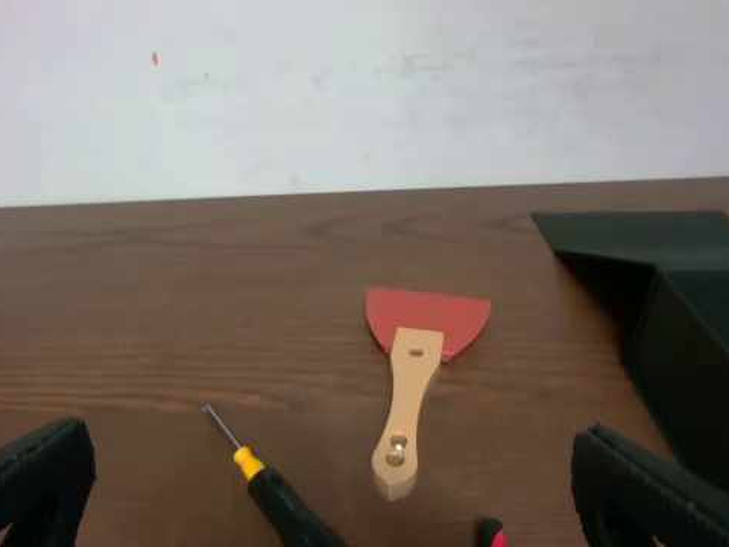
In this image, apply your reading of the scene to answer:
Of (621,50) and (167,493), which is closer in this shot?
(167,493)

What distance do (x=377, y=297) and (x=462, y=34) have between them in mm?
318

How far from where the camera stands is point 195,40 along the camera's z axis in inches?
20.71

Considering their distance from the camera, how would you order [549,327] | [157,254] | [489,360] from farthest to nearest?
[157,254], [549,327], [489,360]

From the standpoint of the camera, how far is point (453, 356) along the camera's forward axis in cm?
34.5

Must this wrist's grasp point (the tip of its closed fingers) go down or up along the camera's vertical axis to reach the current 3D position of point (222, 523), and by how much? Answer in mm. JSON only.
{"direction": "down", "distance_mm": 97}

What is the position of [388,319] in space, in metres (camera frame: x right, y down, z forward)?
(0.017, 0.035, 0.373)

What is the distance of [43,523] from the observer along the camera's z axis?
3.12 inches

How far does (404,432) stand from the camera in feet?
0.923

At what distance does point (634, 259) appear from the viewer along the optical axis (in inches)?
14.50

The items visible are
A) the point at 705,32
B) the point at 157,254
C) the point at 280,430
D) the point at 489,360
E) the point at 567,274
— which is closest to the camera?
the point at 280,430

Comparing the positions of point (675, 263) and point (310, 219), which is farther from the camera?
point (310, 219)

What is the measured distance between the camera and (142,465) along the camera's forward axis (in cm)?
28.3

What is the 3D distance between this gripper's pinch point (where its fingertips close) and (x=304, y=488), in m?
0.196

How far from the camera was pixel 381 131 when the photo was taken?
581mm

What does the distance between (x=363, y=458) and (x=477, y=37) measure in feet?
1.487

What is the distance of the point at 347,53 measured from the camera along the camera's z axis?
538mm

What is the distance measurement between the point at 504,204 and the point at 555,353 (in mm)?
255

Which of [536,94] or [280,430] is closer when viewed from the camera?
[280,430]

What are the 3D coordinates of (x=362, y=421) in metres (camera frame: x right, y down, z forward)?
(-0.002, 0.093, 0.309)

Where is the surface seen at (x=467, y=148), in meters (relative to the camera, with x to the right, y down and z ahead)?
(0.121, -0.149, 0.594)

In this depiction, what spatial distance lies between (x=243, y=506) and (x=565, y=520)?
0.547 ft

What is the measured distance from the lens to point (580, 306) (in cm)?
40.9

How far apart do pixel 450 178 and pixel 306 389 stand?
1.217 ft

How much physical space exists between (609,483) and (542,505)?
0.661 feet

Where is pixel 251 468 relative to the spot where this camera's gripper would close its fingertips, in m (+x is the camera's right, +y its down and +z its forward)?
(-0.056, 0.073, 0.172)

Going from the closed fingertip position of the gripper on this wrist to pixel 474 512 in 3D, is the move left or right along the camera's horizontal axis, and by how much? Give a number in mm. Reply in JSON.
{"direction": "right", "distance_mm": 63}
